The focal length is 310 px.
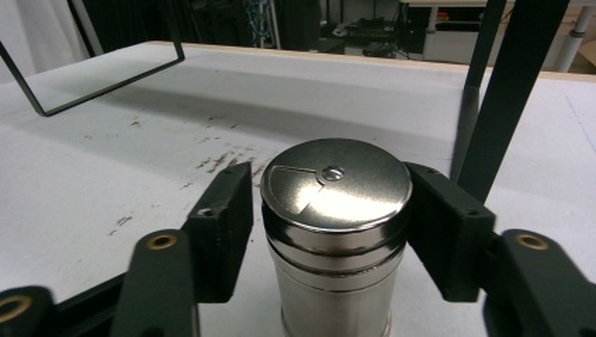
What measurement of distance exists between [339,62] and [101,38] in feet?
6.03

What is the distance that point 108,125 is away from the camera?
300mm

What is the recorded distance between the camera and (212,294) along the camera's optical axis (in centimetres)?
7.2

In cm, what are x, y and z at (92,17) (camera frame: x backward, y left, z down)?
(-163.7, 111.1, -81.7)

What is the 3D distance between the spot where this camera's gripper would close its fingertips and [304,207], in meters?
0.04

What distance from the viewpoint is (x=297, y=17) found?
2264mm

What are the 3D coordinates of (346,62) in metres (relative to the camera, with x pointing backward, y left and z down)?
(-0.410, -0.066, -0.143)

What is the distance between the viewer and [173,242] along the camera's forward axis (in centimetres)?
6.5

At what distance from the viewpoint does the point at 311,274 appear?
0.07m

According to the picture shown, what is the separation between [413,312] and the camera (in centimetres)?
13.1

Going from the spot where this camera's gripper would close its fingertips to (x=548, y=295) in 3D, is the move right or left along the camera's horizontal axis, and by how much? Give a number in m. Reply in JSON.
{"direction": "right", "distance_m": 0.033}

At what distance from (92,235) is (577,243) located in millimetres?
265

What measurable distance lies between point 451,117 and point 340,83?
0.13 meters

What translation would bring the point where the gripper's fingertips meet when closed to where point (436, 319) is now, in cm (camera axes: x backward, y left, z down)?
(-1.5, -5.0, 5.6)

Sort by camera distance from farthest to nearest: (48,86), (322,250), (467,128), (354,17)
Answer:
(354,17) → (48,86) → (467,128) → (322,250)

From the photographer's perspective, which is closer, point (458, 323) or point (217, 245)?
point (217, 245)

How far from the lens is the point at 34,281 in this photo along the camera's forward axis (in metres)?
0.16

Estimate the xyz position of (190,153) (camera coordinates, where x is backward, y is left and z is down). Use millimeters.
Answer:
(-246, 86, -12)

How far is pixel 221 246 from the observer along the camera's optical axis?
71 millimetres

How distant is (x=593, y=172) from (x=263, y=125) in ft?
0.79

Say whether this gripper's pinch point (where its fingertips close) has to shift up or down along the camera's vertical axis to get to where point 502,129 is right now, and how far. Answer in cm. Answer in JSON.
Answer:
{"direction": "up", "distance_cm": 2.4}

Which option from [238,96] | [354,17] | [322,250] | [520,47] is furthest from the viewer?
[354,17]

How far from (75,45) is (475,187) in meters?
1.98

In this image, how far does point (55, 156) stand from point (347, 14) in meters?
3.30

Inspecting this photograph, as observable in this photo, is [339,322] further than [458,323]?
No

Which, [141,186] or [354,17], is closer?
[141,186]

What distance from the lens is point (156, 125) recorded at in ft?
0.95
